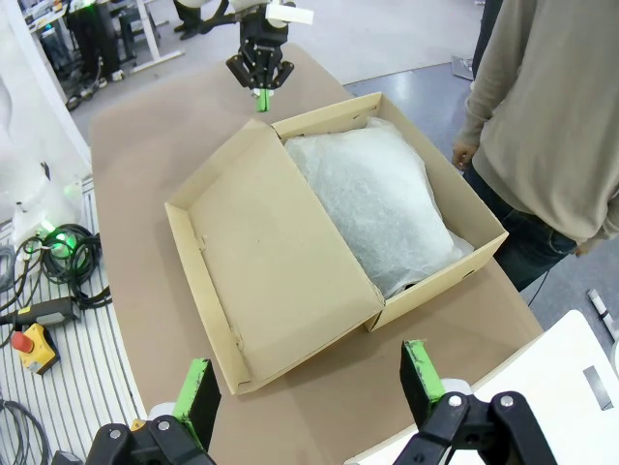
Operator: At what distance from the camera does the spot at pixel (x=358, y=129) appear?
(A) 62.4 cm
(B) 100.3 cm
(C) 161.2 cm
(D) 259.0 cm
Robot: (A) 62.4 cm
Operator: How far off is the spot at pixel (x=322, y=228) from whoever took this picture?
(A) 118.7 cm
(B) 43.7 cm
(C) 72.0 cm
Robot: (B) 43.7 cm
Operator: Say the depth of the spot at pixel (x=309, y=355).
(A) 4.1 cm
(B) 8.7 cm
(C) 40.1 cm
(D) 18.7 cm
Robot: (C) 40.1 cm
